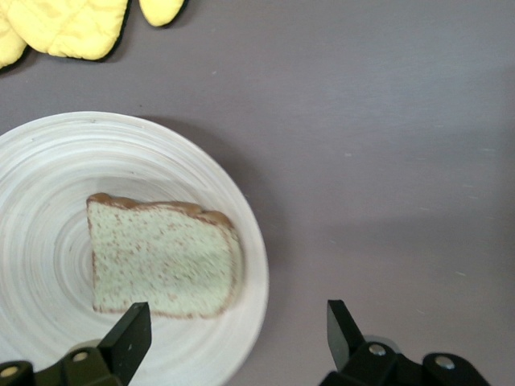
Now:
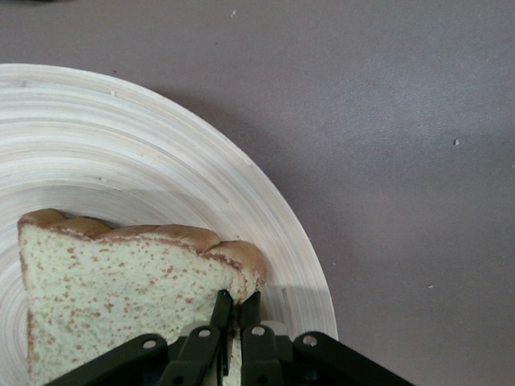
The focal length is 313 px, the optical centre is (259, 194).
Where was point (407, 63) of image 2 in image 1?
[317, 105]
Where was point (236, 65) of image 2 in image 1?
[214, 105]
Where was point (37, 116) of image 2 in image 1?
[99, 137]
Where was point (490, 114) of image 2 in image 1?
[366, 137]
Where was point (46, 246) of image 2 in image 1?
[102, 213]
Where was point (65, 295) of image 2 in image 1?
[113, 242]
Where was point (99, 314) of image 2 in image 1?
[132, 253]
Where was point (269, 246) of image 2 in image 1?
[229, 212]
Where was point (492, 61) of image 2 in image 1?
[367, 106]
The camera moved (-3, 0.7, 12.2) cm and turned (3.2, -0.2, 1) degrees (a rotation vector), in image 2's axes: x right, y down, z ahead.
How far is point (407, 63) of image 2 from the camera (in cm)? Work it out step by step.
Match in image 1: (317, 105)
Lens distortion: small
With the camera's turn undone = (317, 105) rotated by (-3.2, 0.2, -1) degrees = (316, 123)
Shift in x = 316 − 407 = -91 px
Pixels from centre = 316 − 259 = 57 px
Depth = (focal length × move right − pixels from centre × move ahead) ÷ shift = (313 × (-3) − 57 × 12.2) ÷ (-91) = (-939 − 695.4) ÷ (-91) = -1634.4 ÷ (-91) = 18.0 cm
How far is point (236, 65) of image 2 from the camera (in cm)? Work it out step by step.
Match in image 1: (214, 105)
Lens distortion: small
With the camera's turn undone = (214, 105) rotated by (-3.2, 0.2, -1) degrees = (214, 124)
Shift in y = 124 − 65 = 59 px
Pixels from centre = 124 − 194 = -70 px
Depth = (focal length × move down − pixels from centre × move ahead) ÷ shift = (313 × 0.7 − (-70) × 12.2) ÷ 59 = (219.1 − (-854)) ÷ 59 = 1073.1 ÷ 59 = 18.2 cm
